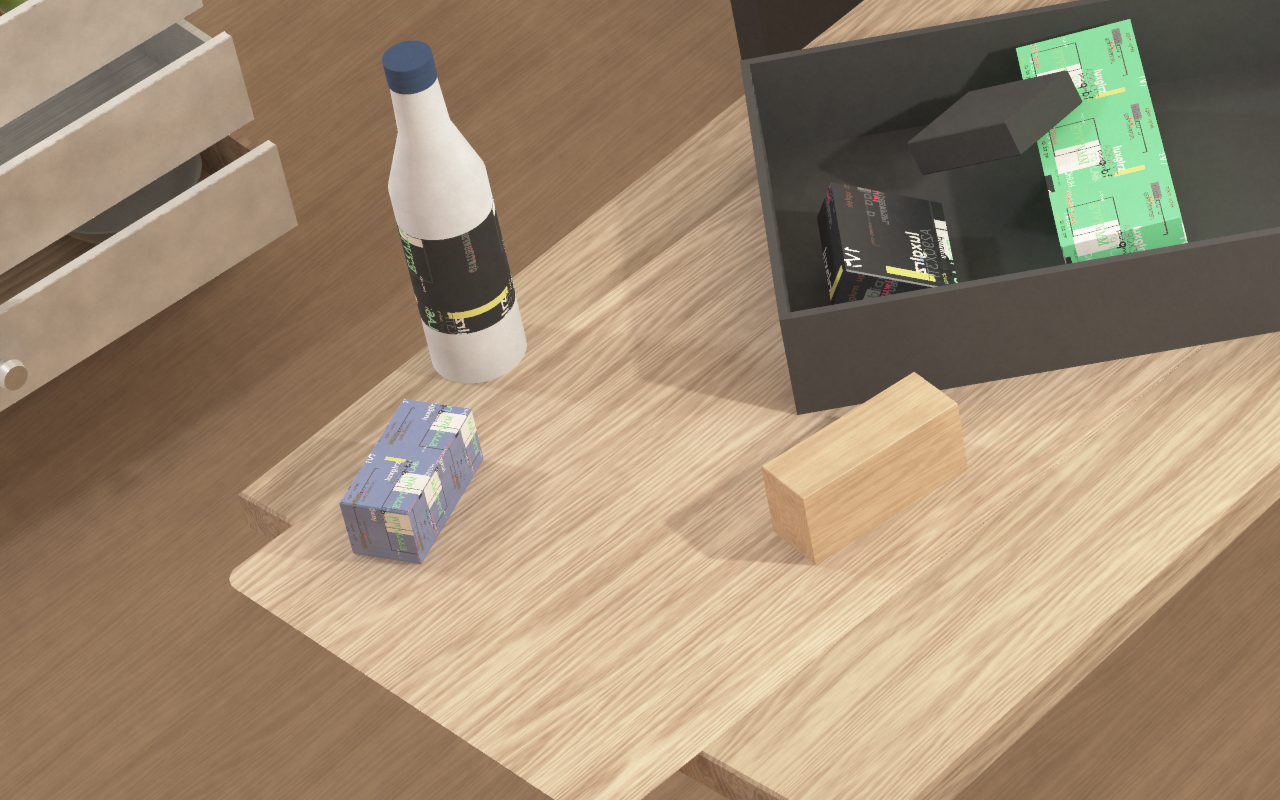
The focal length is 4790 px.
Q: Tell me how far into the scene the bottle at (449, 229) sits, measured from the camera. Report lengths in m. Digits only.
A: 2.86
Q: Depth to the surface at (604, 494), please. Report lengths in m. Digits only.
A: 2.85
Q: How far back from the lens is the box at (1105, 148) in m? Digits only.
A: 2.90
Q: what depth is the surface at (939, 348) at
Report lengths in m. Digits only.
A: 2.85
